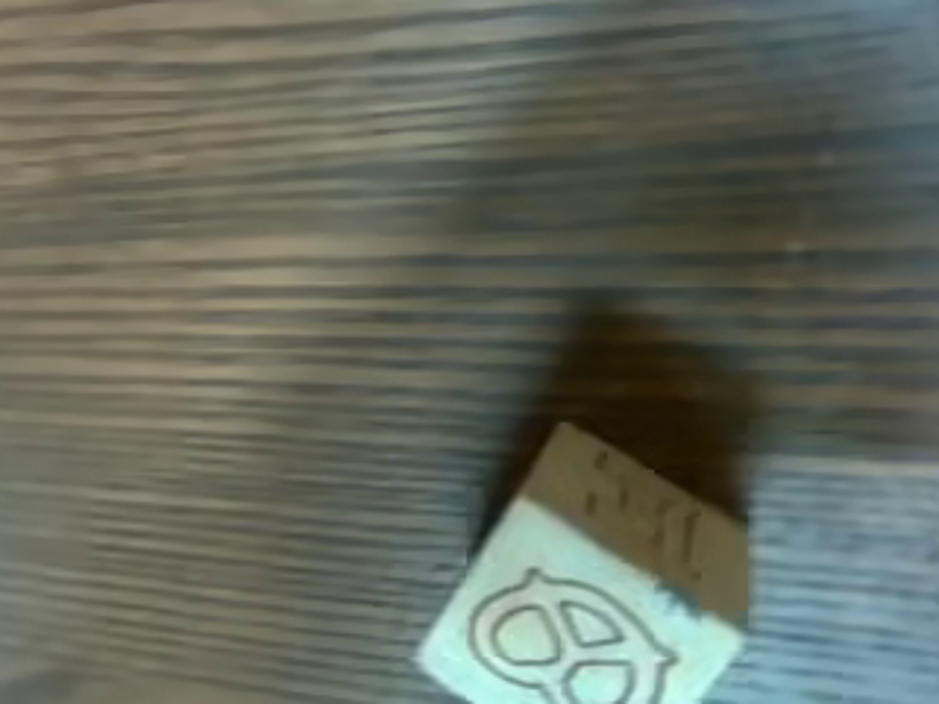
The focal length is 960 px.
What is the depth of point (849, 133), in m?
0.11
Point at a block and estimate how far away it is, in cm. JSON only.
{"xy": [585, 640], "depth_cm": 11.1}
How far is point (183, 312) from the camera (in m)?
0.15
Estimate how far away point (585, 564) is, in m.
0.11
